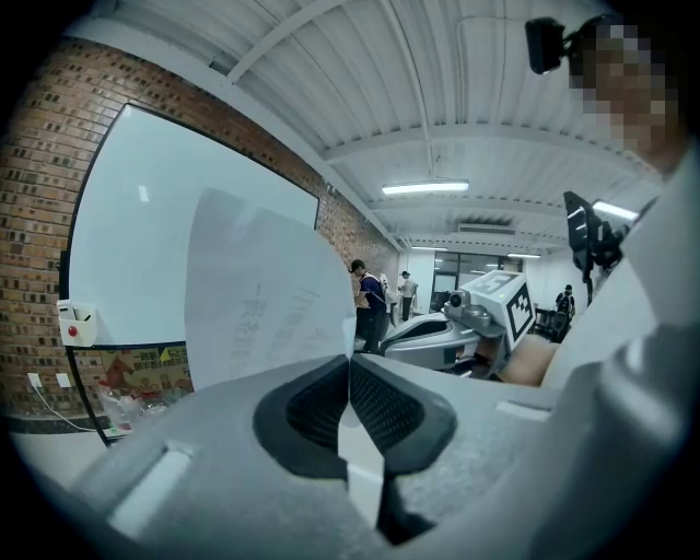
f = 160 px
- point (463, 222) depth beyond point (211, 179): 298.1 centimetres
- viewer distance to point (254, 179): 67.3 centimetres
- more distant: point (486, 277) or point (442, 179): Point (442, 179)
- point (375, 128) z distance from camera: 152.8 centimetres
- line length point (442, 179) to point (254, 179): 213.9 centimetres
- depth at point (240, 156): 58.4 centimetres
